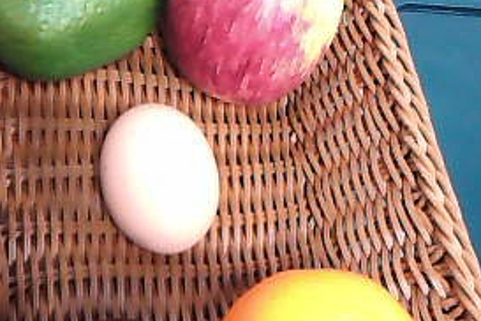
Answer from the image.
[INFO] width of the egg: 0.043 m.
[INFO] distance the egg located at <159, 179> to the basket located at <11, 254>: 0.062 m.
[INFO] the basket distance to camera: 0.296 m.
